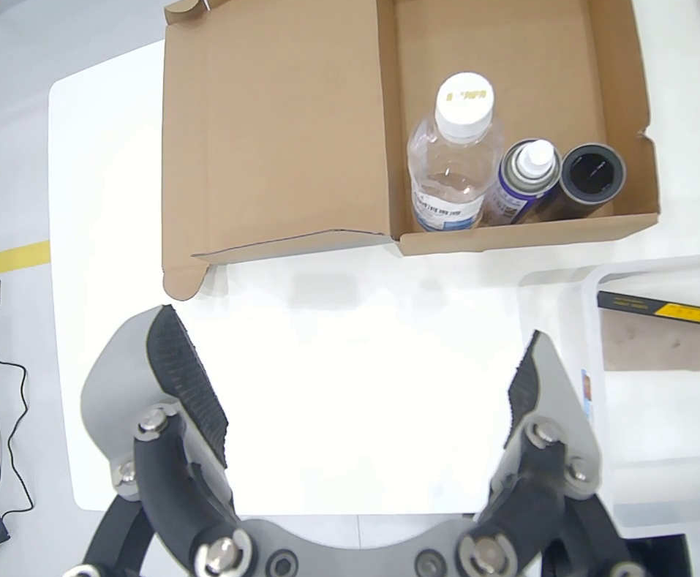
### Any idea how far the bottle at [453, 164] is from the spray can at [528, 180] in inches? Number only.
2.8

### Any idea how far the black tube at [592, 175] is from the table at [336, 406] in inches? Number only.
12.7

### Any idea how far the spot at [697, 513] is from the spot at [318, 314] in inches? Number only.
16.8

